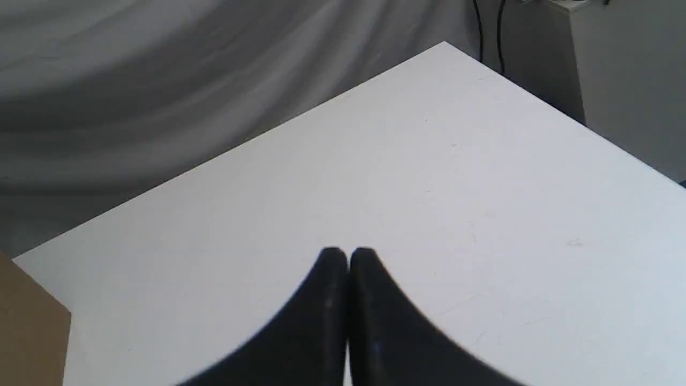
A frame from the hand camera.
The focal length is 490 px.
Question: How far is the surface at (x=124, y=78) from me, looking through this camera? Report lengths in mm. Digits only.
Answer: 1094

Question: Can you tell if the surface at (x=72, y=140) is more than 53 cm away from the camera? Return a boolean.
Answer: true

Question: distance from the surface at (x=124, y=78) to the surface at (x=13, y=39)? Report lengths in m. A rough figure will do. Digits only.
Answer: 0.23

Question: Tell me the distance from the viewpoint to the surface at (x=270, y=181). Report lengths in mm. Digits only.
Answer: 539

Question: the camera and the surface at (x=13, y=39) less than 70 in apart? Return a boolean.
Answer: true

